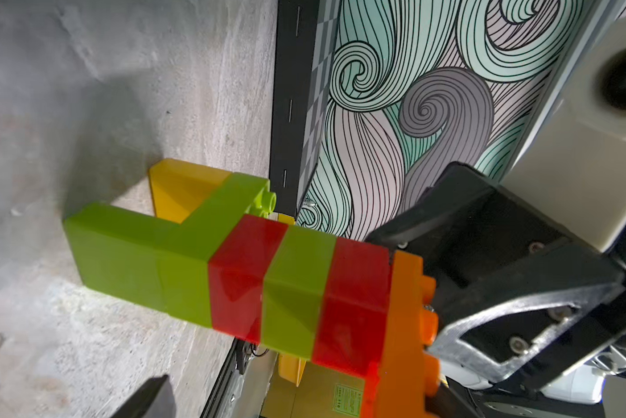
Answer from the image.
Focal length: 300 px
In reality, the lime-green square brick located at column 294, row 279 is 1.8 centimetres wide.
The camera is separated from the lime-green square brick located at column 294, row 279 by 9.2 centimetres.
